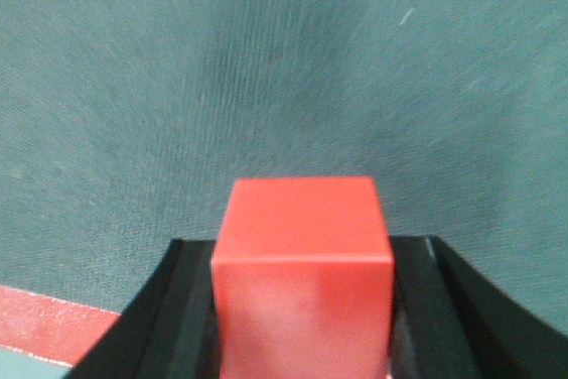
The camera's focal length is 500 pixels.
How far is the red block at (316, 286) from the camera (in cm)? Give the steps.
True span: about 3.2 cm
Endpoints: (214, 286), (392, 286)
Span in the image = 392 - 214 = 178 px
Depth = focal length * true span / span in the image = 500 * 3.2 / 178 = 9.0 cm
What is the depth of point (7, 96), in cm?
22.6
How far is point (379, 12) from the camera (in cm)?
19.8
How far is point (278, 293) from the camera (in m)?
0.091
